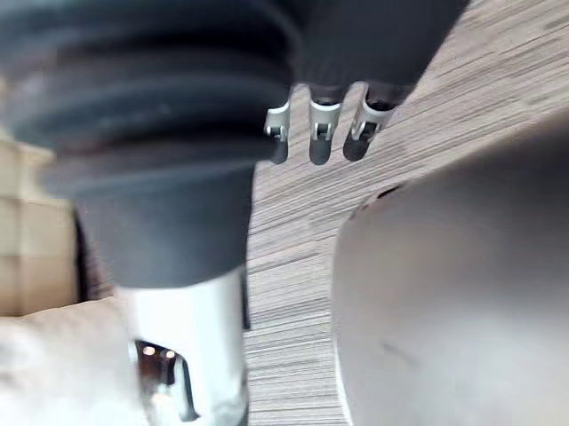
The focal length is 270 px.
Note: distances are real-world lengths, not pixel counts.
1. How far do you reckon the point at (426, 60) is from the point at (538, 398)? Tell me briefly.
~3.5 inches
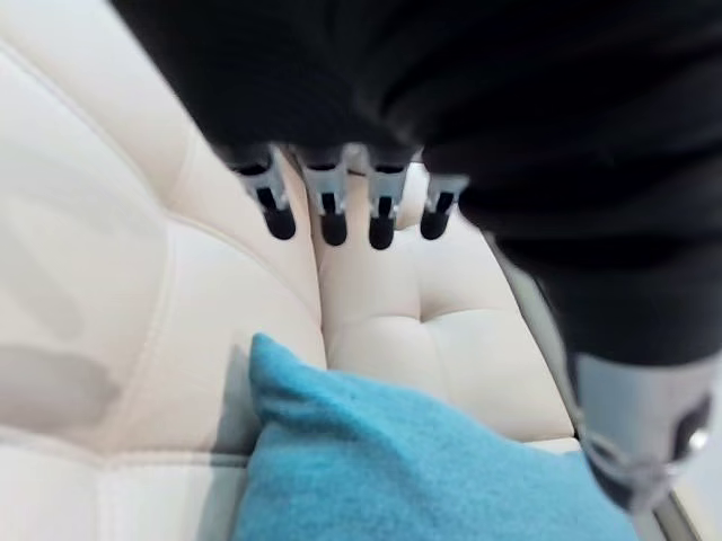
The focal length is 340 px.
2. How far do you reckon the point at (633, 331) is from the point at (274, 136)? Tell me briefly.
~3.6 inches
